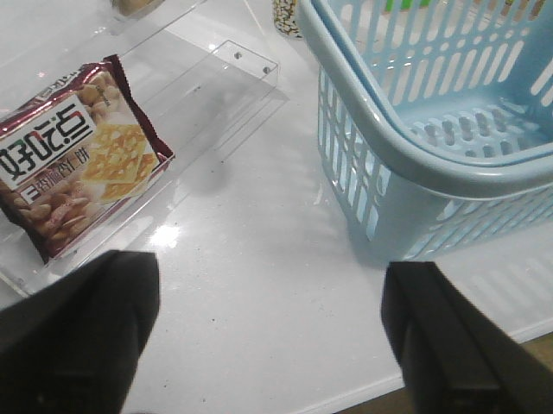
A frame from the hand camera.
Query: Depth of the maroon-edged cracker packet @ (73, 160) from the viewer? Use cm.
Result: 34.3 centimeters
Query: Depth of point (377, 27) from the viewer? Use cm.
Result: 38.6 centimeters
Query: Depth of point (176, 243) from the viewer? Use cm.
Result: 39.3 centimeters
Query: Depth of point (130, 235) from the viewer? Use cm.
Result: 39.6 centimeters
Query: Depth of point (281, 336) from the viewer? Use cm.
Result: 34.7 centimeters
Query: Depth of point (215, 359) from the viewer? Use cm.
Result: 33.5 centimeters
